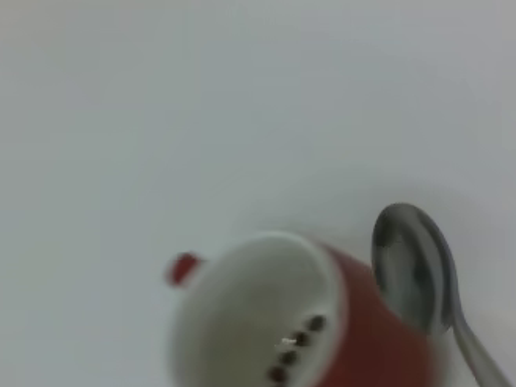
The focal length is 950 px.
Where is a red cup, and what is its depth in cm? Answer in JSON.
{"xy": [292, 362], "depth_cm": 40.1}
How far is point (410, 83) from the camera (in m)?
0.467
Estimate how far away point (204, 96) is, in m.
0.544
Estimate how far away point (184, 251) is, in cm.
51.2
